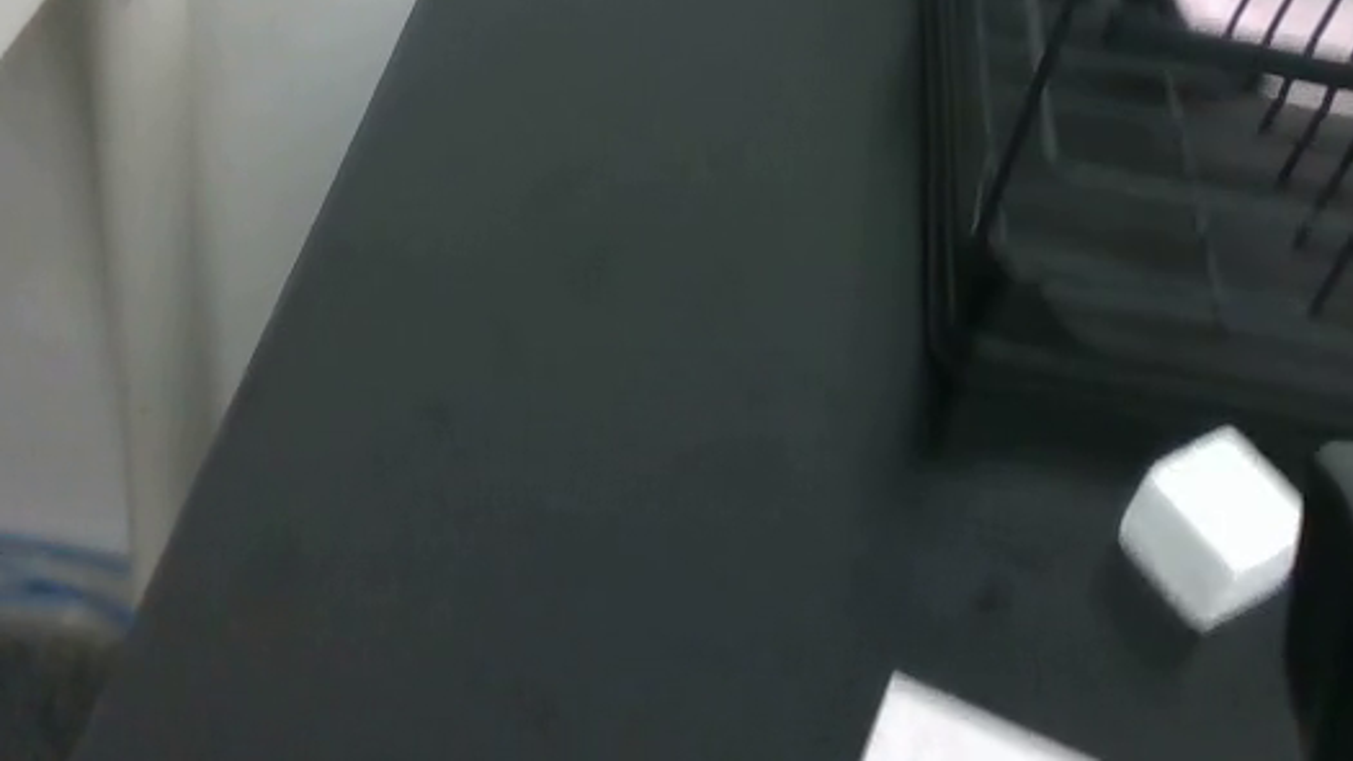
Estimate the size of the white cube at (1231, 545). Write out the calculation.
Actual span: about 4.8 cm
Opposite edges: (1156, 462), (1274, 592)
Span in the image = sqrt((1274 - 1156)^2 + (592 - 462)^2) = 176 px
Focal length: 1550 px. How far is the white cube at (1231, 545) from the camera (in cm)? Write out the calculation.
Depth = focal length * actual span / span in the image = 1550 * 4.8 / 176 = 42.3 cm
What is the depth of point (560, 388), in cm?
45.2
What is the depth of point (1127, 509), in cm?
44.8
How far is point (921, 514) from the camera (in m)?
0.442
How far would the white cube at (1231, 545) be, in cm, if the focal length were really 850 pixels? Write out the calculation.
Depth = focal length * actual span / span in the image = 850 * 4.8 / 176 = 23.2 cm
